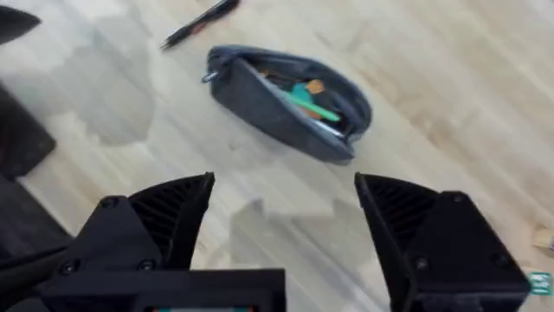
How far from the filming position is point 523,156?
0.477 meters

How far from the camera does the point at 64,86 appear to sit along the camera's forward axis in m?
0.466

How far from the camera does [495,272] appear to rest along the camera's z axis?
0.103 meters

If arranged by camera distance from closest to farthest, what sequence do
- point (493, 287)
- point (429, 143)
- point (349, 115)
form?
1. point (493, 287)
2. point (349, 115)
3. point (429, 143)

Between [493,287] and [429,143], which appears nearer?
[493,287]

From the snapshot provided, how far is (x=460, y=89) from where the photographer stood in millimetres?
486

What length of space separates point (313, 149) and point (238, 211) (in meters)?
0.138

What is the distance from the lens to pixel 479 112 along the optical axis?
0.483 m

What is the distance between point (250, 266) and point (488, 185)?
14.54 inches

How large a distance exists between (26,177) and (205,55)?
30.8 centimetres

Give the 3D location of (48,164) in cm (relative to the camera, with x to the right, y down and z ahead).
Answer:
(-33.1, 1.8, 45.1)

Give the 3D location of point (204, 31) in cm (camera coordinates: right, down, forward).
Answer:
(-11.6, -18.3, 48.3)

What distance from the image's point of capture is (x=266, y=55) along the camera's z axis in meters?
0.383

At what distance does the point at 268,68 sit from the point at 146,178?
0.234m

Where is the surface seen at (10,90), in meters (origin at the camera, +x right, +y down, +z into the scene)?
(-0.395, -0.089, 0.462)

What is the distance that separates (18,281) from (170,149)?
0.738 ft

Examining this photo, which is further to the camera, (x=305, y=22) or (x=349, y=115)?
(x=305, y=22)

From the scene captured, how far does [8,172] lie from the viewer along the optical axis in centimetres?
43.8

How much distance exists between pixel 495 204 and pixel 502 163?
0.062 metres

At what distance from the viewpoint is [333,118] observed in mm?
433

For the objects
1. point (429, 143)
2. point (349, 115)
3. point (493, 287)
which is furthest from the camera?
point (429, 143)

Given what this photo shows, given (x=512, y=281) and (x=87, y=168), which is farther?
(x=87, y=168)

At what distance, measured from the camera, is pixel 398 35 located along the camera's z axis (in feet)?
1.615
